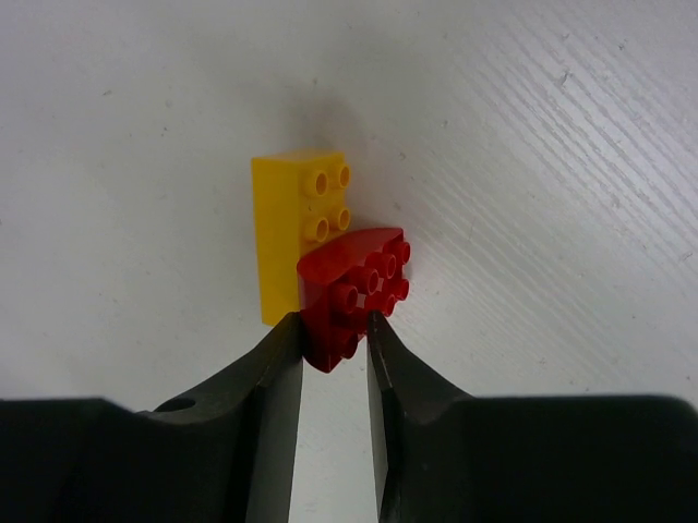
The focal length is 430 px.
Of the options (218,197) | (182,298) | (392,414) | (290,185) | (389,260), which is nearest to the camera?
(392,414)

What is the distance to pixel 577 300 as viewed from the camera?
0.17 meters

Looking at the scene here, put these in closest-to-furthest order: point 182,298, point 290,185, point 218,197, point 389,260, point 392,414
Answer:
point 392,414 < point 290,185 < point 389,260 < point 218,197 < point 182,298

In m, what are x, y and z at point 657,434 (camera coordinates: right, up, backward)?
(0.023, -0.013, -0.032)

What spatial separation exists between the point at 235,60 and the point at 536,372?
0.18 metres

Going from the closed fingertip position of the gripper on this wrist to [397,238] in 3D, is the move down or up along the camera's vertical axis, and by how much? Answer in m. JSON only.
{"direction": "up", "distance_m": 0.030}

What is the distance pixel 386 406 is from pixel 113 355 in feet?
0.71

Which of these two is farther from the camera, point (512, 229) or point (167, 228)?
point (167, 228)

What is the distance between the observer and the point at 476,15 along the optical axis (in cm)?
14.5

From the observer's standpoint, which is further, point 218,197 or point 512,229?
point 218,197

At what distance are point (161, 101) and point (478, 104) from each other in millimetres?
128

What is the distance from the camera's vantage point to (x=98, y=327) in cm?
23.2

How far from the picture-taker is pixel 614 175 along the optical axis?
155 millimetres

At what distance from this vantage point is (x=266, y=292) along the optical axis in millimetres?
158

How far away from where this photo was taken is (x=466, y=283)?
0.594 ft

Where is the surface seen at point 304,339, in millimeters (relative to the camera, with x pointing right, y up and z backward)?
(-15, -25, -142)

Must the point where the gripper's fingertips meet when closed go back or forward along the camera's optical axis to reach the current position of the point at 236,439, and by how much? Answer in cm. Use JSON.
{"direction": "back", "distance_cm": 8.6}

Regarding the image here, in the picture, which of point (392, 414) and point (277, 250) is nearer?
point (392, 414)

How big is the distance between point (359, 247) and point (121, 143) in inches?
4.72

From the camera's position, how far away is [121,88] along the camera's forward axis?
0.18 meters

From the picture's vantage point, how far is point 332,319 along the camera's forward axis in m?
0.14

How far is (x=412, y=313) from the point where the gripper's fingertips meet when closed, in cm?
5.3

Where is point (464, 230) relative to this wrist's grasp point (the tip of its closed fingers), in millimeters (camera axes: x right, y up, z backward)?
(50, 33, -24)

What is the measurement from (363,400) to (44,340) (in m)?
0.19

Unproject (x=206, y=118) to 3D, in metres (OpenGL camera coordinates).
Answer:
(-0.060, 0.061, -0.177)

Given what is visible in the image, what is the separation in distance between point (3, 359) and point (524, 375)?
294mm

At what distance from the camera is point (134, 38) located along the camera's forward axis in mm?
171
